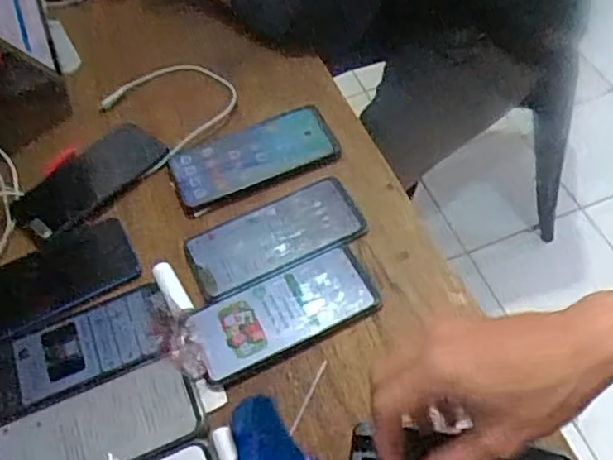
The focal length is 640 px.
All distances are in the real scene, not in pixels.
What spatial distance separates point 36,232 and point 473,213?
3.625 feet

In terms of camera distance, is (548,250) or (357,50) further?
(548,250)

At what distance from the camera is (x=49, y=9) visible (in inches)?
32.76

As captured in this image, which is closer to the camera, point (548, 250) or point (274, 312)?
point (274, 312)

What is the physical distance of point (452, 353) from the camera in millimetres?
366

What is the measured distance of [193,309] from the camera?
0.568 metres

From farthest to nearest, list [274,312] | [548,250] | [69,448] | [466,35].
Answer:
[548,250] → [466,35] → [274,312] → [69,448]

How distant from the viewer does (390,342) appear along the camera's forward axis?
54.4 centimetres

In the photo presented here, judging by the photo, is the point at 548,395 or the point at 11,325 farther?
the point at 11,325

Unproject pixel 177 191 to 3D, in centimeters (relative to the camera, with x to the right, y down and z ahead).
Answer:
(-13.0, -3.9, 65.0)

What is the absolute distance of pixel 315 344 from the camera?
21.63 inches

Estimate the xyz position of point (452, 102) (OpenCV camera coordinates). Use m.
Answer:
(0.258, -0.227, 1.143)

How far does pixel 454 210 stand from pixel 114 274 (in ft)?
3.443

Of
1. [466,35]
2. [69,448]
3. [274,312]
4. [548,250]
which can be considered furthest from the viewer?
[548,250]

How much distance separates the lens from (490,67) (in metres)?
1.119

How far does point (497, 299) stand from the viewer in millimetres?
1319

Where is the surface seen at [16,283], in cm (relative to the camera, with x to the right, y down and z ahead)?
(-27.2, 5.0, 60.4)

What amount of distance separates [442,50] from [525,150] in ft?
2.153

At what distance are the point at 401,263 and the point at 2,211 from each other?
40.8cm

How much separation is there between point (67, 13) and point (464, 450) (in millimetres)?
743

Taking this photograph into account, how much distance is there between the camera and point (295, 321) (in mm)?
560

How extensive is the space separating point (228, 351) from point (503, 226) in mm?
1134

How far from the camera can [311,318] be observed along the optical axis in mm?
559
